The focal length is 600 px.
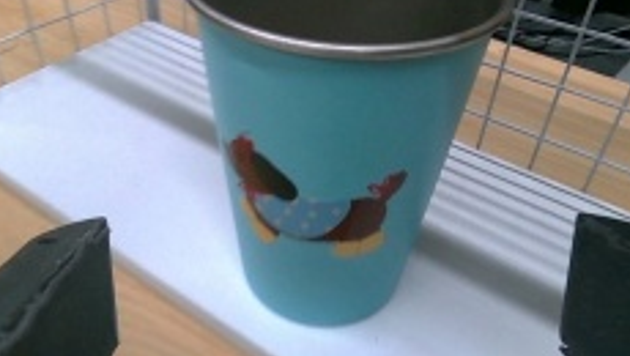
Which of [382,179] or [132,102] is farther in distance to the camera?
[132,102]

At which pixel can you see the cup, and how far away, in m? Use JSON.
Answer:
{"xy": [341, 138], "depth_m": 0.149}

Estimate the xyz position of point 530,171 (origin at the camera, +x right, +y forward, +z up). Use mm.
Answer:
(107, 301, 3)

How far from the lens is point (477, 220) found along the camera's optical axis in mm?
264

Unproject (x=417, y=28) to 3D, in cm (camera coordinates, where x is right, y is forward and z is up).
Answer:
(3.2, 19.1, 4.7)

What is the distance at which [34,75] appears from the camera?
0.342 meters

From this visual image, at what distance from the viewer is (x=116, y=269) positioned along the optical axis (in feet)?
0.804

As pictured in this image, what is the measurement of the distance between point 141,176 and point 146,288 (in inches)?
2.45

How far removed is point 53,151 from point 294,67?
19.6 cm

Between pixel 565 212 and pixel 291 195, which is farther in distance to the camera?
pixel 565 212

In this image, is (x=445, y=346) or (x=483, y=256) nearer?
(x=445, y=346)

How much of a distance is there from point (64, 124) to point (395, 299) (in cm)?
19.5

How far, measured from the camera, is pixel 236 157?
0.562 ft

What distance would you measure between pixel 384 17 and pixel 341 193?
0.221 ft

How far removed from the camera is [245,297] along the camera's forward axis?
0.223 meters

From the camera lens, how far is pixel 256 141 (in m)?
0.159

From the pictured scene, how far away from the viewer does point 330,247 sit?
0.179 m

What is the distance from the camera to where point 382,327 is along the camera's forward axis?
21.5 cm
